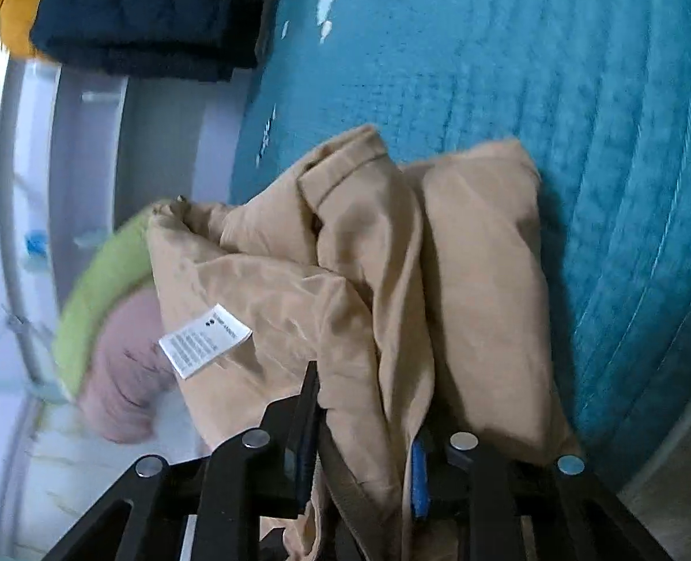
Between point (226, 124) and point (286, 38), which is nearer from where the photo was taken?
point (286, 38)

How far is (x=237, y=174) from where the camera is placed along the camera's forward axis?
39.18 inches

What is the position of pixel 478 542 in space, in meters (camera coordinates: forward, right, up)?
(0.047, 0.023, -0.047)

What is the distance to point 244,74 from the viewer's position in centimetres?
94.8

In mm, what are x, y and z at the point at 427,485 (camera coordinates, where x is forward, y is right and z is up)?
(70, 18, -47)

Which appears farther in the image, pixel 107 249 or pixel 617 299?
pixel 107 249

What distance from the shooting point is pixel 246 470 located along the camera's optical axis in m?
0.07

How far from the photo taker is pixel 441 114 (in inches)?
7.68

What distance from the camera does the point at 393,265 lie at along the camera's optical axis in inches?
4.40

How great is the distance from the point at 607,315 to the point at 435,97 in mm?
163

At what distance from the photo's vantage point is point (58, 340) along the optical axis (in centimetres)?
72.4

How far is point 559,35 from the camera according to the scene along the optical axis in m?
0.11

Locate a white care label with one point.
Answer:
(205,339)

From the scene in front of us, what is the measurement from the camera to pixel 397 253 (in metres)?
0.11

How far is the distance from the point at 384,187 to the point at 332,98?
30.1 cm

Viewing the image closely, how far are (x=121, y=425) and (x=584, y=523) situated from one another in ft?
2.96

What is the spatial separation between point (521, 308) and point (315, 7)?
22.81 inches

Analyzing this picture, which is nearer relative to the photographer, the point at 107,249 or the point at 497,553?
the point at 497,553
